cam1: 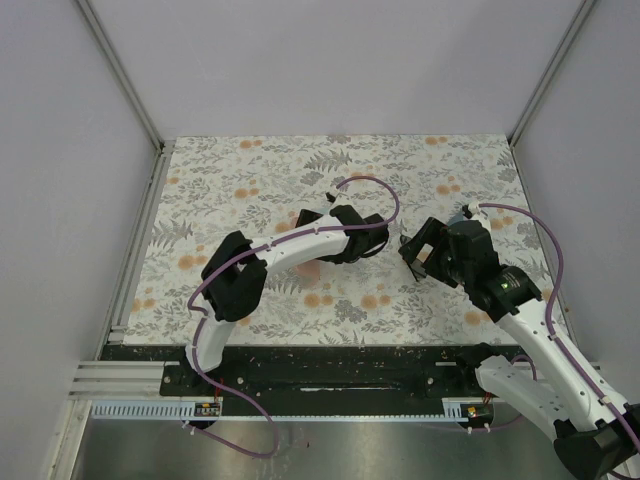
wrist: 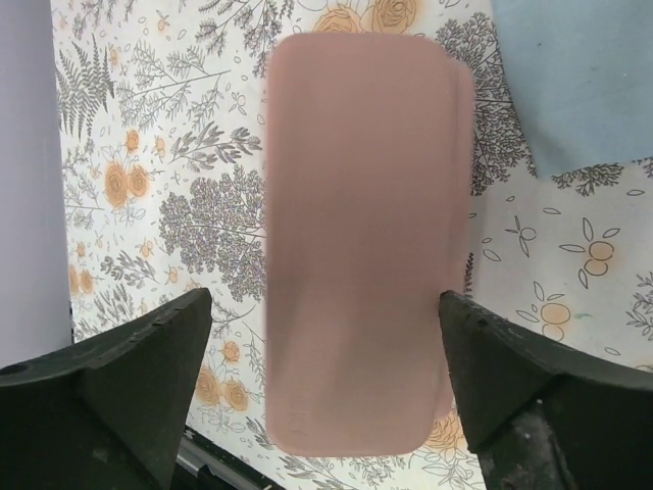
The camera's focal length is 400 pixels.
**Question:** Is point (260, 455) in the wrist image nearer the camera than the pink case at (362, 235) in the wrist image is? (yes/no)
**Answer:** no

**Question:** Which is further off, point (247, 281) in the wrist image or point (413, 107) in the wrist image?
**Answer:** point (247, 281) in the wrist image

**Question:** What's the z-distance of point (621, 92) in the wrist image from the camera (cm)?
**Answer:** approx. 17.0 centimeters

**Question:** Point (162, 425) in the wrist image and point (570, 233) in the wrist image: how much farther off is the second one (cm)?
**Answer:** approx. 7.9 centimeters

